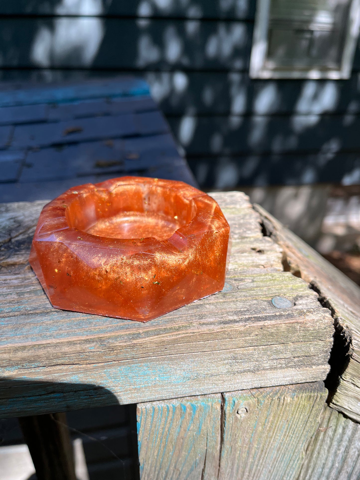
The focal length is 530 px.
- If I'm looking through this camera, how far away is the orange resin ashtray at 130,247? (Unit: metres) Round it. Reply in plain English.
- From where the picture was taken, the orange resin ashtray at 130,247 is about 0.27 m away.
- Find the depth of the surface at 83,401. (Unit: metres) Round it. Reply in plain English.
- The surface at 83,401 has a depth from the camera of 0.27 m.
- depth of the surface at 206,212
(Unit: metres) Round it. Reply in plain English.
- The range from the camera to the surface at 206,212 is 0.29 m.
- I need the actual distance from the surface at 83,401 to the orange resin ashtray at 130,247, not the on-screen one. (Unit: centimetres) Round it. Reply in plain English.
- The orange resin ashtray at 130,247 lies at a distance from the surface at 83,401 of about 8 cm.
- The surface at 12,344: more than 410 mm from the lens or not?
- nope
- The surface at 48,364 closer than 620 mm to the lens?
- yep
